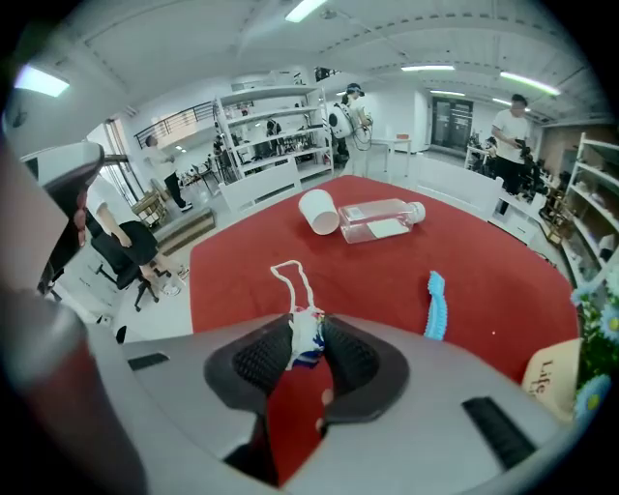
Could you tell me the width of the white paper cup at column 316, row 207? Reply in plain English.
My estimate is 0.056 m.
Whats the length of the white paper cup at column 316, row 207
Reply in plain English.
My estimate is 0.091 m.
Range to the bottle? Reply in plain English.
I'd estimate 0.231 m.
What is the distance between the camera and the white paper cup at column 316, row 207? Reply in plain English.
The depth is 0.253 m.
